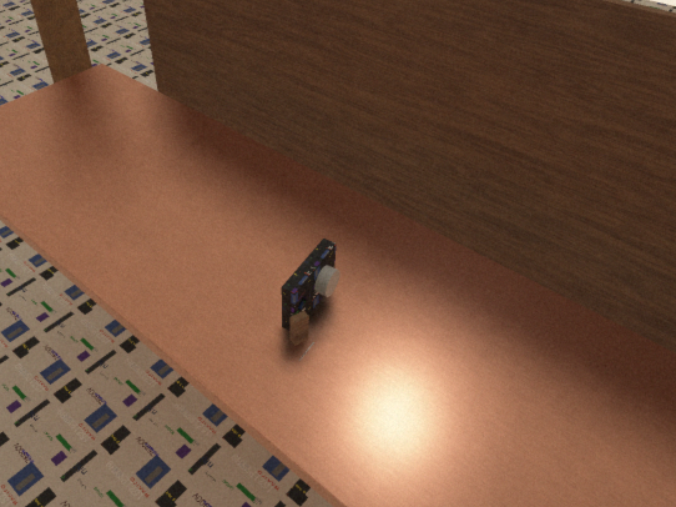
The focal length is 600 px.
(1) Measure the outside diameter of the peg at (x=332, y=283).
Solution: 5.1cm.
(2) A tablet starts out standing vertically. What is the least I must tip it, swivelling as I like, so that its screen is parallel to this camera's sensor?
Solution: 44 degrees.
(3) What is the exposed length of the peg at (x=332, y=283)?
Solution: 2.2cm.
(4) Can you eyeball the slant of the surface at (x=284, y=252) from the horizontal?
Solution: 0 degrees.
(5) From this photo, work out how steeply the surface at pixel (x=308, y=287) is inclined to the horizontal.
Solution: 89 degrees.
